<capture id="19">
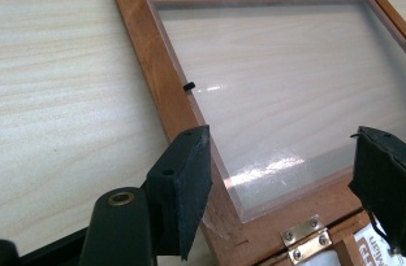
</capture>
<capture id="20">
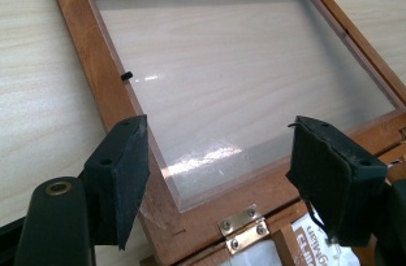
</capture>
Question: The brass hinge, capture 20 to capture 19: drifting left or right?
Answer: Right

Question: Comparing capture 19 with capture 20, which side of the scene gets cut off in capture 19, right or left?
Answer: Right

